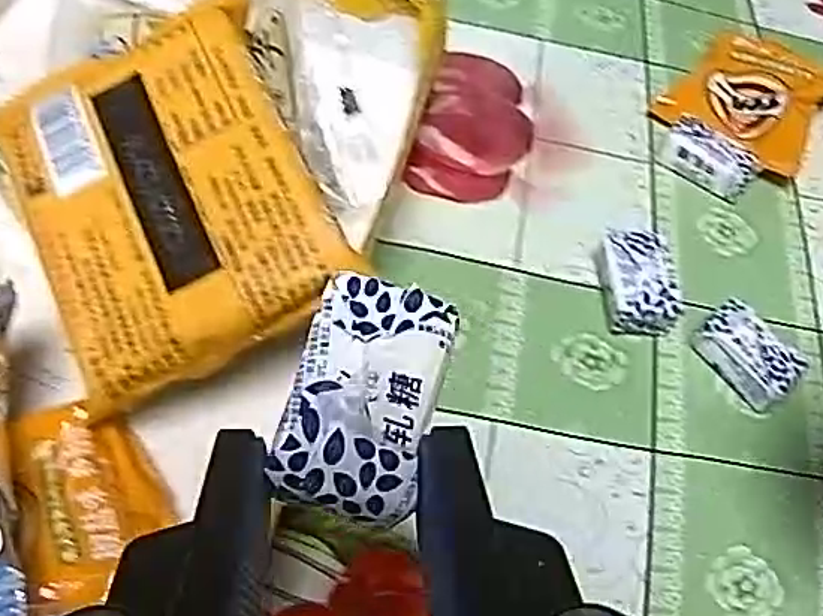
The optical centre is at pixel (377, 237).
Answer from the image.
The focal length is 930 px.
Find the small blue-and-white candy pack in the camera frame (x right, y down, z forward) and report its coordinates in metres.
0.004, 0.025, 0.125
